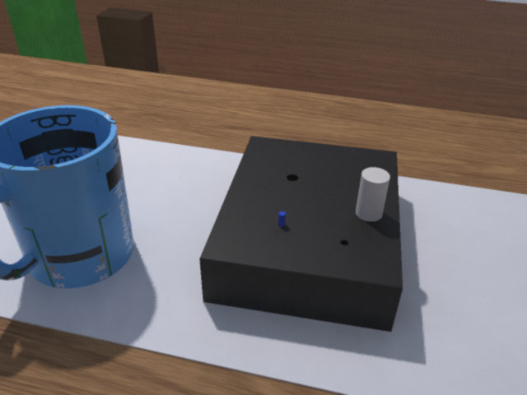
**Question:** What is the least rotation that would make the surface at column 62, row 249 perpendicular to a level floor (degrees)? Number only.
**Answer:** 2

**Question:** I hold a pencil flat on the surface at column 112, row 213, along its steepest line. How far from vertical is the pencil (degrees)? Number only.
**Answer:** 1

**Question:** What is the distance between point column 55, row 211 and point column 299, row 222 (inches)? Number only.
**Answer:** 5.8

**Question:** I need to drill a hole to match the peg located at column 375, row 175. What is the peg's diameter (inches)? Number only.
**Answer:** 0.7

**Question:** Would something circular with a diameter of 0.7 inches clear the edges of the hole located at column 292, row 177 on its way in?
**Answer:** No

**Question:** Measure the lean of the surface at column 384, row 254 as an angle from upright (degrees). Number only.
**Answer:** 90

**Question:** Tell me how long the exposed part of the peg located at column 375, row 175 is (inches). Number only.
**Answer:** 1.2

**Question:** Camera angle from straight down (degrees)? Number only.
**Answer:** 53

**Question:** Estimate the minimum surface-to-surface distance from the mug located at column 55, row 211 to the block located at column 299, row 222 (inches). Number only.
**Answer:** 2.4

